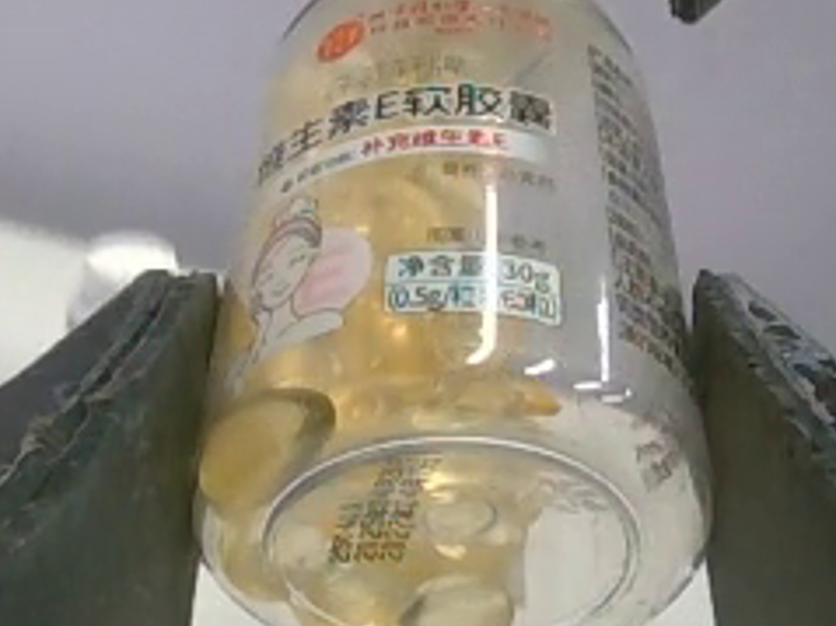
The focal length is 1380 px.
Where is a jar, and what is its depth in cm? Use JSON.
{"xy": [449, 463], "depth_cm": 11.7}
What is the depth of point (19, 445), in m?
0.096
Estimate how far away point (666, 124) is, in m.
0.734
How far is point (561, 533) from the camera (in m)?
0.121
